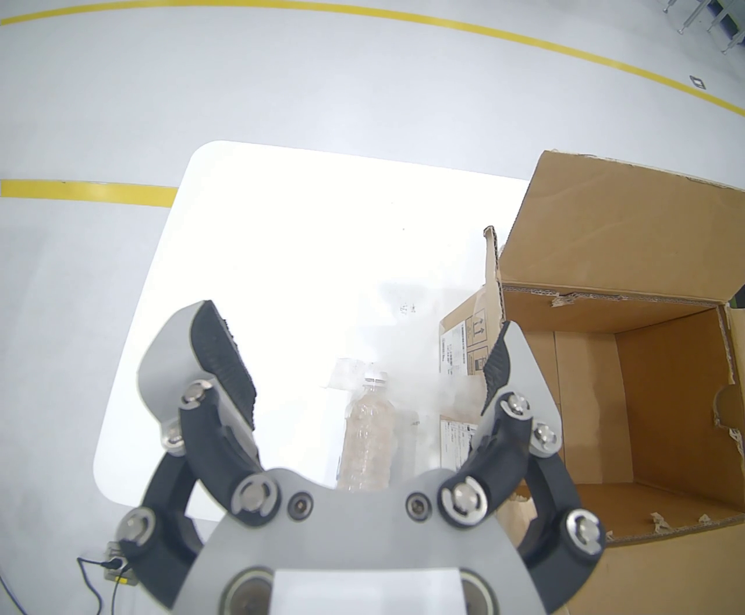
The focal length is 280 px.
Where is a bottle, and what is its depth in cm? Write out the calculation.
Location: (368, 447)
Endpoints: (346, 428), (393, 435)
Apparent size = sqrt((393 - 346)**2 + (435 - 428)**2) = 48 px
True size ~ 6.7 cm
Depth = focal length * true size / apparent size = 280 * 6.7 / 48 = 39.1 cm
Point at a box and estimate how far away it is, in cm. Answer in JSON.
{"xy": [619, 269], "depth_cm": 25.6}
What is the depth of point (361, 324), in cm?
42.2
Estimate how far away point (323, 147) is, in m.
1.257
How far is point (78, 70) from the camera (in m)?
1.328
